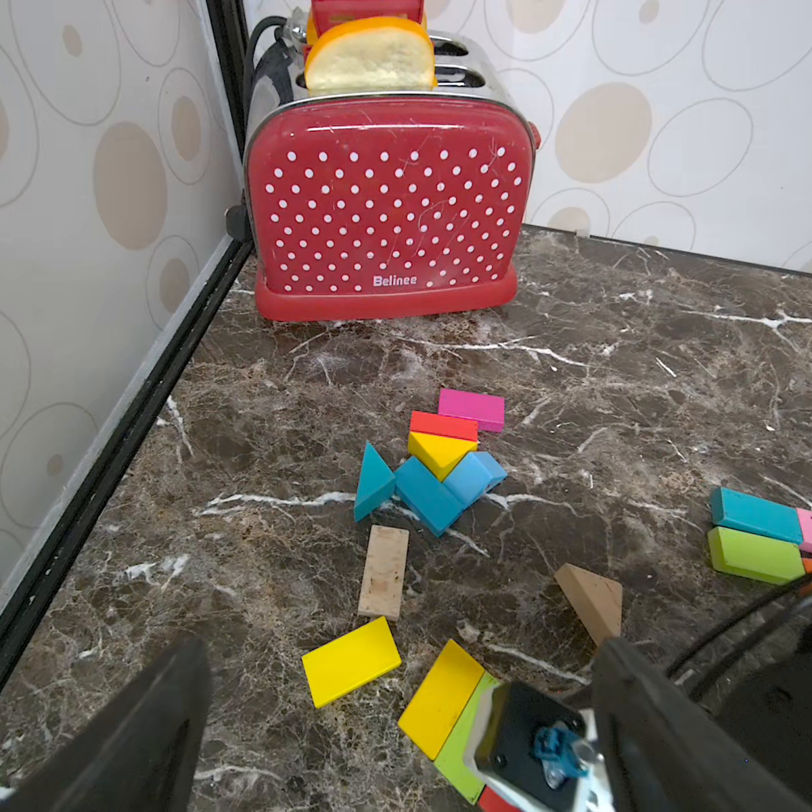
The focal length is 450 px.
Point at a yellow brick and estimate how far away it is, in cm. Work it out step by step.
Pixel: (361, 655)
Edge pixels: (308, 683), (393, 640)
Apparent size = sqrt((393 - 308)^2 + (683 - 640)^2) = 95 px
Physical size: about 6.0 cm
Depth = focal length * physical size / apparent size = 450 * 6.0 / 95 = 28.4 cm
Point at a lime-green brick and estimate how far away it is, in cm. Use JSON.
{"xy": [745, 553], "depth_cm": 35.0}
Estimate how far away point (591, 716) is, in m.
0.172
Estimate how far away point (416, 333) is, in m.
0.483
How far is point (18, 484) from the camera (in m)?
0.367
